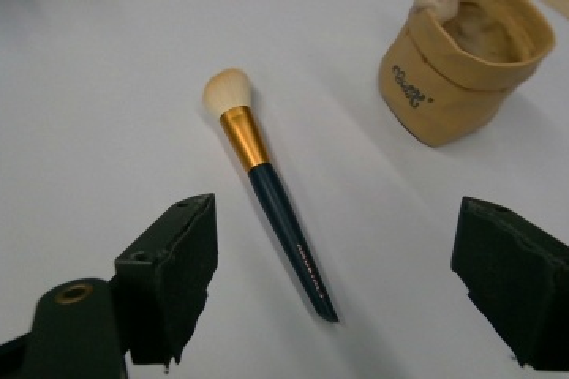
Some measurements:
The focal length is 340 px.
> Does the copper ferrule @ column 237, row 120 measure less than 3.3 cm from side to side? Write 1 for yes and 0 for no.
1
